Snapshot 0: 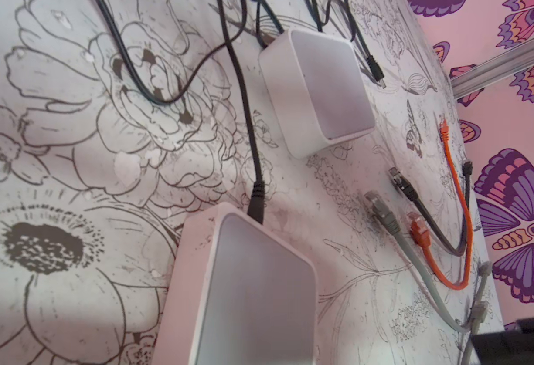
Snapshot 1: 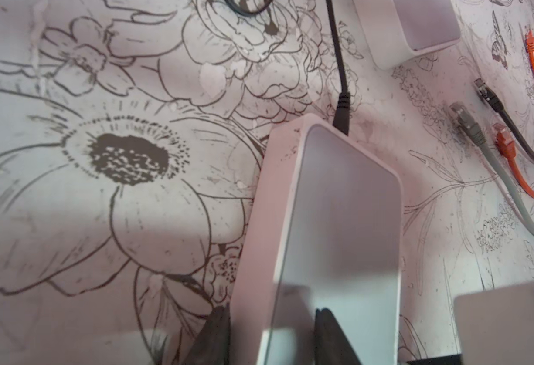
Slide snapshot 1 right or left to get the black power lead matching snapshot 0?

left

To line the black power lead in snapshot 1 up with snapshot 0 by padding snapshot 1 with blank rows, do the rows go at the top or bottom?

top

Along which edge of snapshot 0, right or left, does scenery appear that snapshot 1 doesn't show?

right

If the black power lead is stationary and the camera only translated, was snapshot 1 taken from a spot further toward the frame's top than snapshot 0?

no

